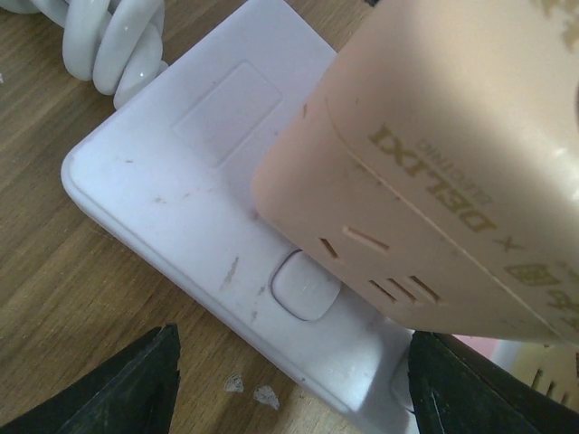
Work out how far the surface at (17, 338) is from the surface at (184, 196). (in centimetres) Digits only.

5.9

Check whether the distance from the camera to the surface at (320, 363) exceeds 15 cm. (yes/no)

No.

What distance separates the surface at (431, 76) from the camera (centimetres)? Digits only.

3.3

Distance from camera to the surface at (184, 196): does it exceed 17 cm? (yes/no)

No.

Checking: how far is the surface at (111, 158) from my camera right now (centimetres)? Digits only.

7.7

